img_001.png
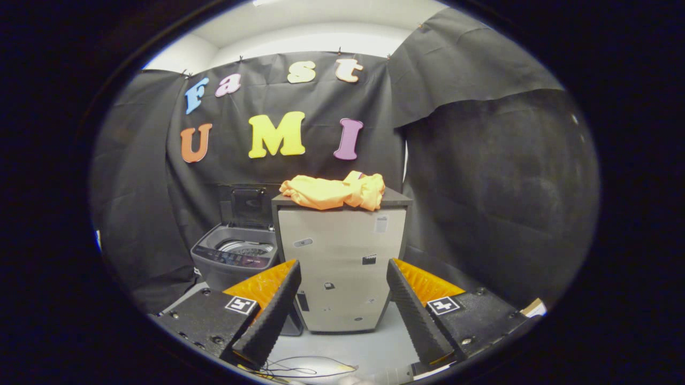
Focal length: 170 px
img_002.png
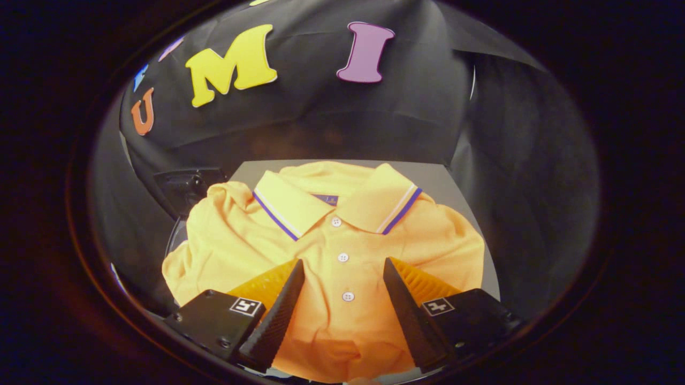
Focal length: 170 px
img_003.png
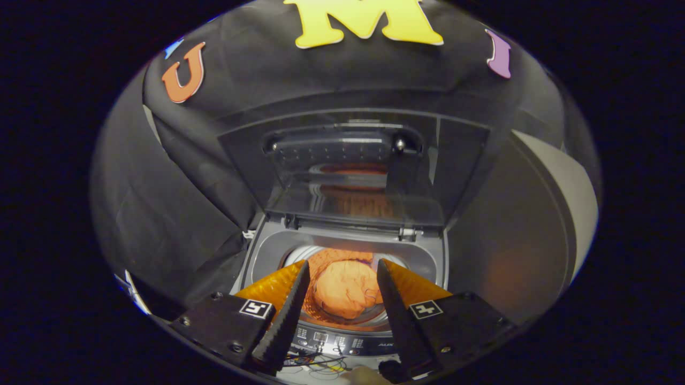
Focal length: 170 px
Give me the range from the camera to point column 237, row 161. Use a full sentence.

From where the picture was taken, point column 237, row 161 is about 0.219 m away.

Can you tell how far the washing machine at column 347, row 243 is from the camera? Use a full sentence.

In this image, the depth of the washing machine at column 347, row 243 is roughly 0.292 m.

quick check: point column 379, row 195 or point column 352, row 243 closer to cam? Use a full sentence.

Of the two, point column 379, row 195 and point column 352, row 243, the one nearest the camera is point column 379, row 195.

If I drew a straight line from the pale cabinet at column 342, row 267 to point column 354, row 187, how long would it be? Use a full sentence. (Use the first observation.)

From the pale cabinet at column 342, row 267 to point column 354, row 187 it is 0.276 m.

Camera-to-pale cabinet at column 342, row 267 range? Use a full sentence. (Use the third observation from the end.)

Seen from the camera, the pale cabinet at column 342, row 267 lies at a depth of 0.473 m.

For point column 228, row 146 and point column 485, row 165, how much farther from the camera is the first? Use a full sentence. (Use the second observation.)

The additional distance from the camera to point column 228, row 146, beyond point column 485, row 165, is 0.153 m.

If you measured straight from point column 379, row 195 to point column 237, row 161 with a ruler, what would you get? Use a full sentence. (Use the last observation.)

Taking depth into account, point column 379, row 195 and point column 237, row 161 are 0.220 m apart.

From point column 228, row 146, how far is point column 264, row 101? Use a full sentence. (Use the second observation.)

The actual distance between point column 228, row 146 and point column 264, row 101 is close to 0.264 m.

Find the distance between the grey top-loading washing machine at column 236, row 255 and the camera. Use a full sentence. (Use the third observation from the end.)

The grey top-loading washing machine at column 236, row 255 appears at a camera distance of 0.497 m.

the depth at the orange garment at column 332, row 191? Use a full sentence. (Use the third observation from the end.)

Looking through the camera, the orange garment at column 332, row 191 is about 0.423 m away.

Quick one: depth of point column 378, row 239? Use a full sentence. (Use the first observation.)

Along the camera's viewing axis, point column 378, row 239 is 0.460 m out.

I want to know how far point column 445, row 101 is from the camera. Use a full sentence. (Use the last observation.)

The range from the camera to point column 445, row 101 is 0.367 m.

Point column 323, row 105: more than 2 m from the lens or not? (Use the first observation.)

No

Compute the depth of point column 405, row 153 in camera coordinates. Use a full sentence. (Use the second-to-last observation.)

From where the picture was taken, point column 405, row 153 is about 0.598 m away.

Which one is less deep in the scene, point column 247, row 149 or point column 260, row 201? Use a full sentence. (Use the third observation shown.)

Checking point column 247, row 149 against point column 260, row 201, the one with less depth is point column 247, row 149.

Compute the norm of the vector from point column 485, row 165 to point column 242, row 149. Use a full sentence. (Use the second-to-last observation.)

Point column 485, row 165 and point column 242, row 149 sit about 0.857 m from each other.

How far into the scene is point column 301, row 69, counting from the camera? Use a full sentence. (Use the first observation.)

Along the camera's viewing axis, point column 301, row 69 is 0.831 m out.

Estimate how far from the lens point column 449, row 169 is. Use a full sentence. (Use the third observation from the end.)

The depth of point column 449, row 169 is 0.616 m.

